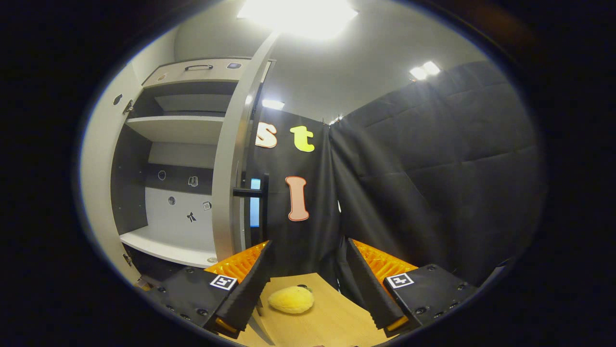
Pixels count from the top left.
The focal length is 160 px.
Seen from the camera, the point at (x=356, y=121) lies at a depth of 102.7cm.
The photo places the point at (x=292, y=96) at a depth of 121.7cm.
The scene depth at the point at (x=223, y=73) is 31.4cm.
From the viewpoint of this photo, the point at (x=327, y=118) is 136.7cm away.
